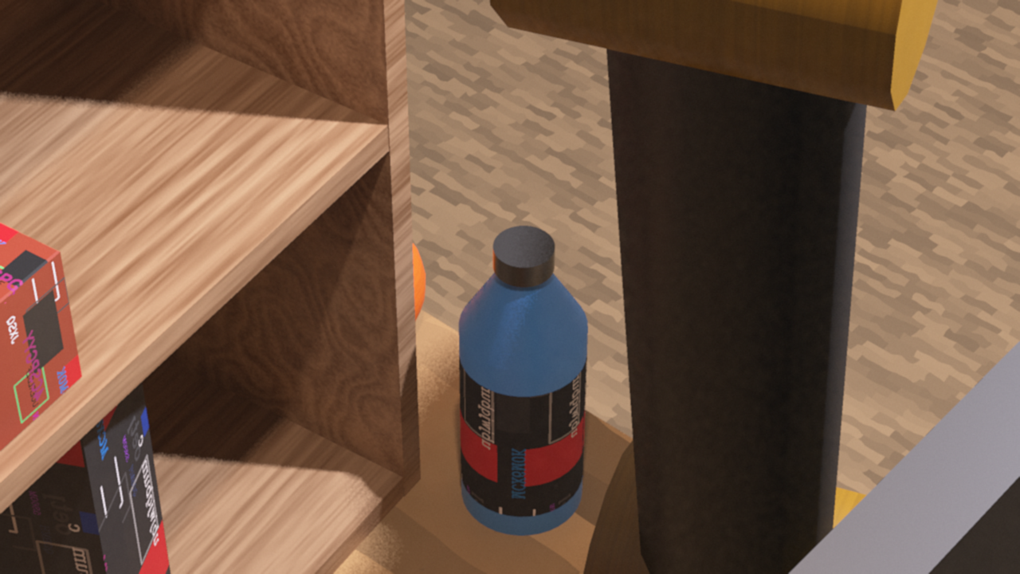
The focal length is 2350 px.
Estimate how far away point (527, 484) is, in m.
1.200
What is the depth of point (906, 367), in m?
2.215
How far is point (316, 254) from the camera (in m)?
1.162
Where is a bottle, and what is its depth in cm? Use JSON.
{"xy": [522, 391], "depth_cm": 115.3}
